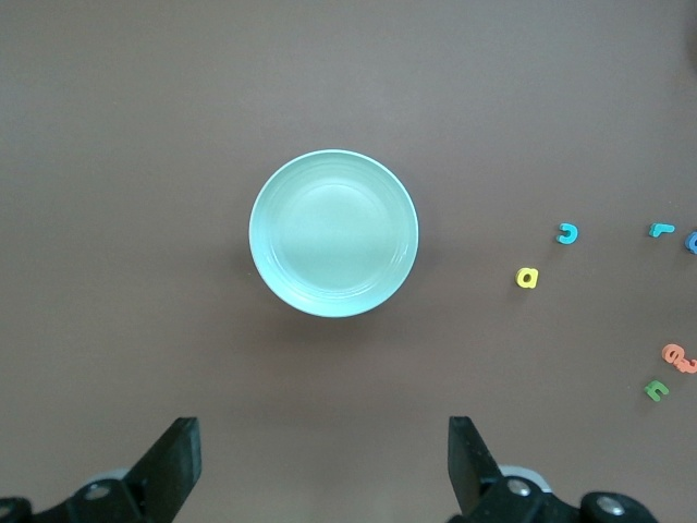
**Going 15cm along the direction the fingers point: short of the green plate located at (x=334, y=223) still? True or false?**
True.

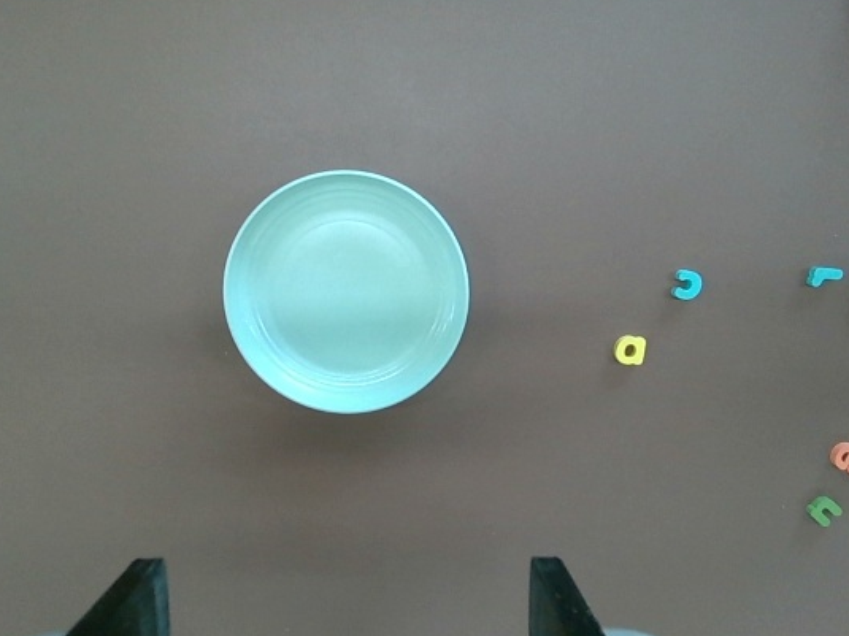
**Going 80cm along the direction the fingers point: short of the green plate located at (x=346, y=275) still? True or false?**
False.

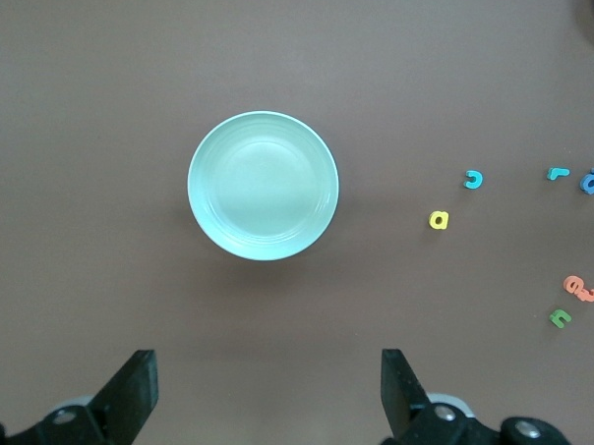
**Going 24cm along the direction the fingers point: short of the green plate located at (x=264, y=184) still? True or false?**
True.

